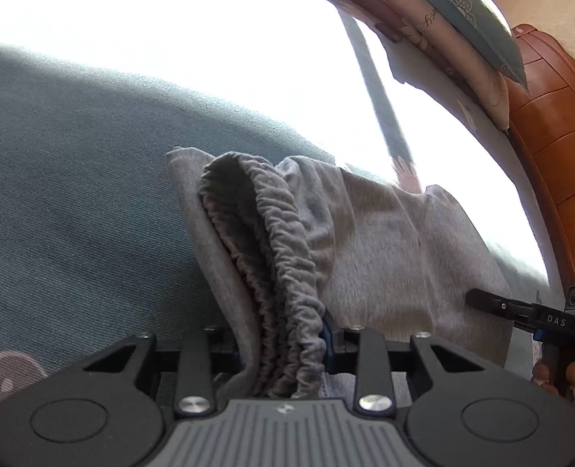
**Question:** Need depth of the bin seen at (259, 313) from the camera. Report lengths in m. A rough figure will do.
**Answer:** No bin in view.

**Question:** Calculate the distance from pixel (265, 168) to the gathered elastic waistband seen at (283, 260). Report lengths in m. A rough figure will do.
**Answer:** About 0.04 m.

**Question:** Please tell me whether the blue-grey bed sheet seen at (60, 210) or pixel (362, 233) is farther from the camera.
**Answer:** Pixel (362, 233).

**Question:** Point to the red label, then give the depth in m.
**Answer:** Not in frame.

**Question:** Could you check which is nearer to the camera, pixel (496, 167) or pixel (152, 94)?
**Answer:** Pixel (152, 94).

